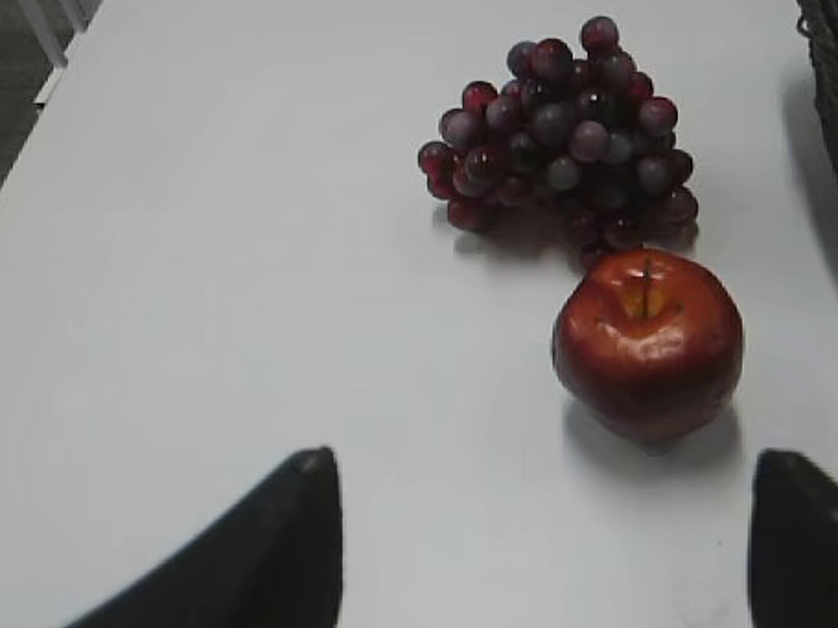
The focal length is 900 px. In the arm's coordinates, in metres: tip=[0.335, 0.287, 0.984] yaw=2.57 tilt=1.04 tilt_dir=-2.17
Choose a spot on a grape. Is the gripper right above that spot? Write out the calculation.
Grape: at (564, 142)
Where the gripper would land: below the picture
Error right in the picture ≈ 0.020 m
Error up in the picture ≈ 0.272 m
Picture right, in the arm's axes = (cos(yaw), sin(yaw)) = (cos(2.57), sin(2.57)) = (-0.841, 0.541)
Picture up, in the arm's axes = (-sin(yaw), cos(yaw)) = (-0.541, -0.841)
Move = error right × picture right + error up × picture up = 0.020 × (-0.841, 0.541) + 0.272 × (-0.541, -0.841) = (-0.164, -0.218) m
New position = tip + move = (0.335, 0.287) + (-0.164, -0.218) = (0.171, 0.069) m
Length of the move = √((-0.164)² + (-0.218)²) = 0.273 m
Lined up (within 0.02 m)? 0.273 ≥ 0.02, so no
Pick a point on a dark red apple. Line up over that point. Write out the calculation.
Dark red apple: at (647, 345)
Where the gripper would land: below the picture
Error right in the picture ≈ 0.048 m
Error up in the picture ≈ 0.142 m
Picture right, in the arm's axes = (cos(yaw), sin(yaw)) = (cos(2.57), sin(2.57)) = (-0.841, 0.541)
Picture up, in the arm's axes = (-sin(yaw), cos(yaw)) = (-0.541, -0.841)
Move = error right × picture right + error up × picture up = 0.048 × (-0.841, 0.541) + 0.142 × (-0.541, -0.841) = (-0.117, -0.093) m
New position = tip + move = (0.335, 0.287) + (-0.117, -0.093) = (0.218, 0.194) m
Length of the move = √((-0.117)² + (-0.093)²) = 0.149 m
Already lined up (within 0.02 m)? 0.149 ≥ 0.02, so no
